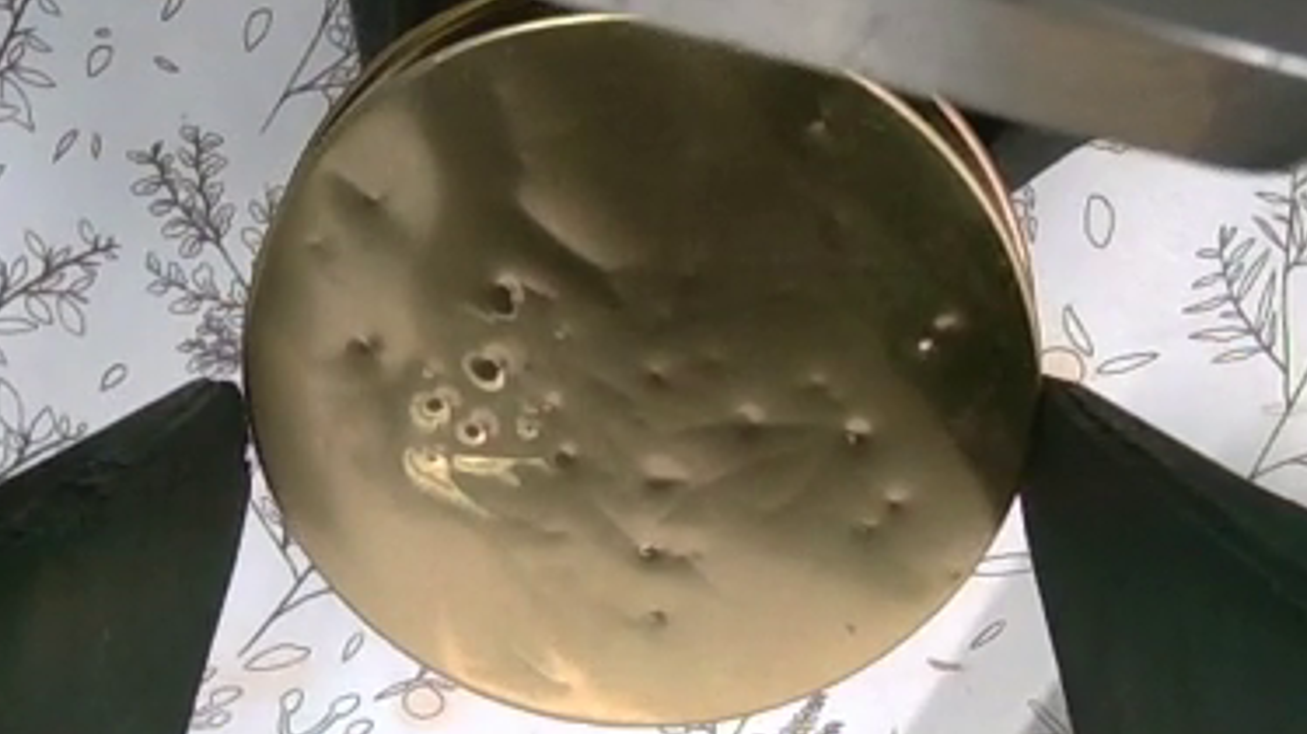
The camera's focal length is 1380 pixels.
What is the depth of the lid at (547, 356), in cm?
14.0
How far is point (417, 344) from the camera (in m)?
0.137
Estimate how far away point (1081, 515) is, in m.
0.128
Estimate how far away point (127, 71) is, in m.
0.198
